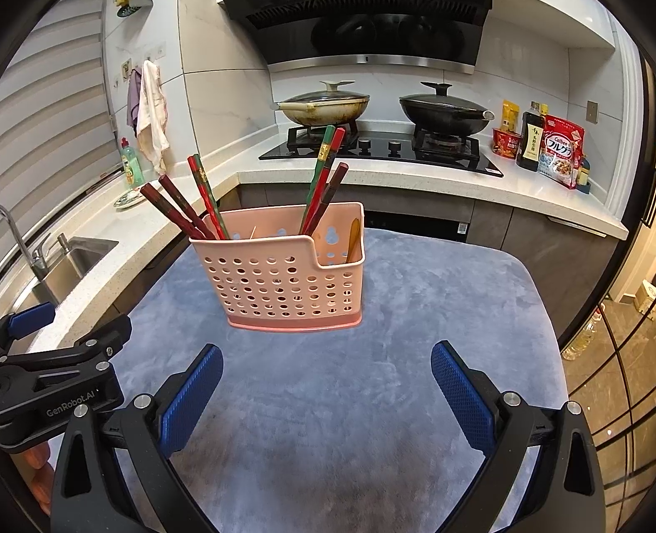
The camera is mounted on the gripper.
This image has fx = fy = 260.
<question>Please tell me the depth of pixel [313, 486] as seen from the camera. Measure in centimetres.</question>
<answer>It's 18.0 centimetres away.</answer>
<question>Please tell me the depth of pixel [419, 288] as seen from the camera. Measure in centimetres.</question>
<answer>It's 37.6 centimetres away.</answer>
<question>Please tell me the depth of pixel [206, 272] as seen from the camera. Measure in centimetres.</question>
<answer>It's 28.1 centimetres away.</answer>
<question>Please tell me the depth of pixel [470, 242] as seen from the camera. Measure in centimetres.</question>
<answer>It's 66.9 centimetres away.</answer>
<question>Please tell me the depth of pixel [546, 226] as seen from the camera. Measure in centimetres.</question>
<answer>It's 54.2 centimetres away.</answer>
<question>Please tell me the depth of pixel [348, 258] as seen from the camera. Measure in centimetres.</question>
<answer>It's 32.4 centimetres away.</answer>
